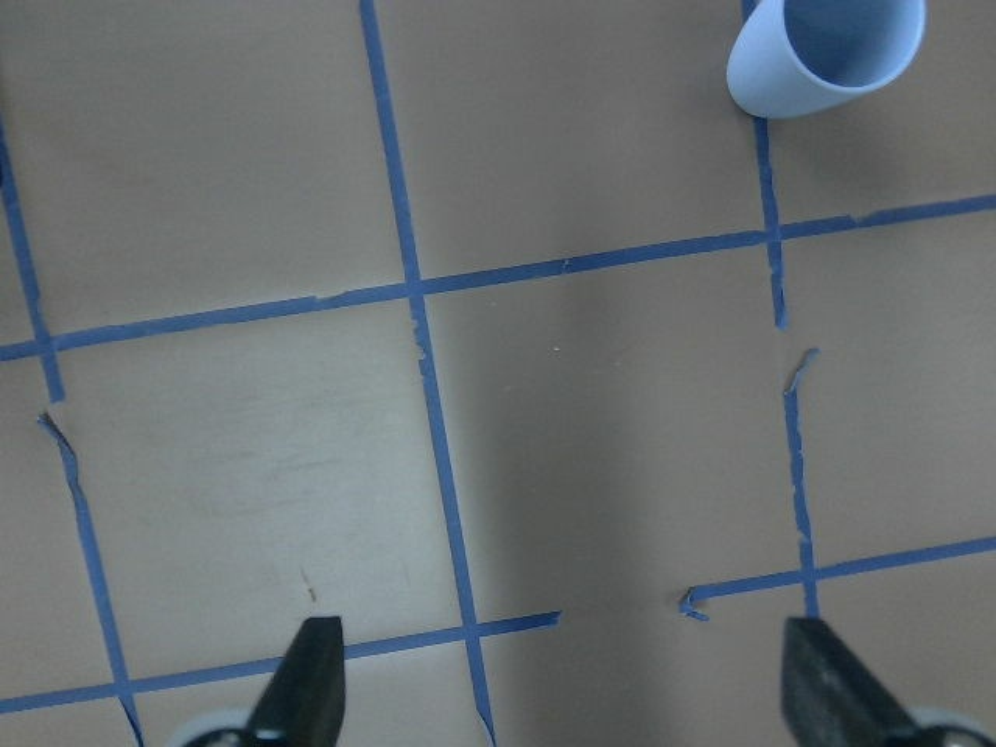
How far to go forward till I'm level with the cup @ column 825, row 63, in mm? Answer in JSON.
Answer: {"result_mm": 323}
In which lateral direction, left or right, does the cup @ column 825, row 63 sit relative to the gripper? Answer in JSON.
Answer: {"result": "right"}
